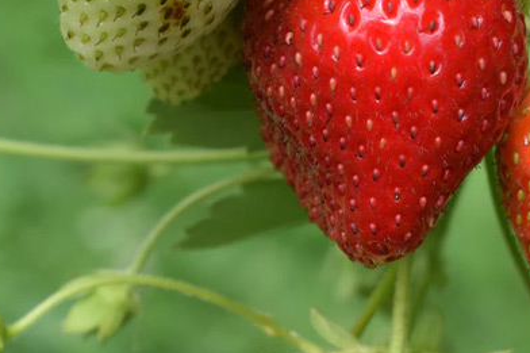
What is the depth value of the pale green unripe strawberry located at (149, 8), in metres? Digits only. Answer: 0.251
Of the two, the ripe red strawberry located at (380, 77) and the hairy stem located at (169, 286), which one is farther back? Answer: hairy stem
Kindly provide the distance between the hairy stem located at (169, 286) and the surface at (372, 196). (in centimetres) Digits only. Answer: 6.2
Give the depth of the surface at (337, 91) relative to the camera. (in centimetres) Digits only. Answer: 24.5
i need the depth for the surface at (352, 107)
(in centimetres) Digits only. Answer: 24.4
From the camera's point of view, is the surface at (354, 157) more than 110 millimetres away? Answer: yep
